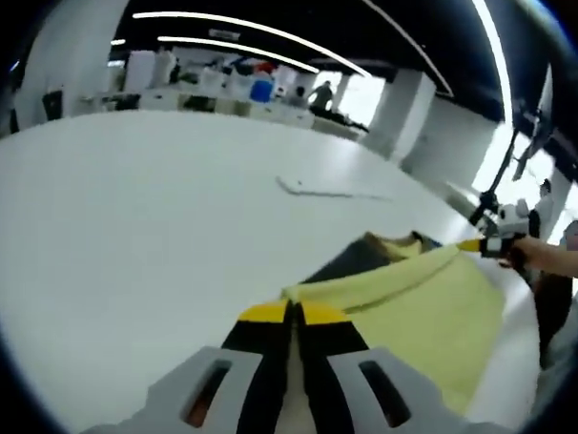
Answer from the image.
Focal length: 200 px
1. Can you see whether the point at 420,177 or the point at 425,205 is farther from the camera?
the point at 420,177
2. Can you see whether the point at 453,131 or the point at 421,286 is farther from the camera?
the point at 453,131
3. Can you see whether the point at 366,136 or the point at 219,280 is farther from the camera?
the point at 366,136
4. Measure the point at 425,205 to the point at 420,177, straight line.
438.1 cm
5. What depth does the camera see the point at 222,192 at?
24.4 cm
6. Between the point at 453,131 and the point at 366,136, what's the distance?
277.7 cm
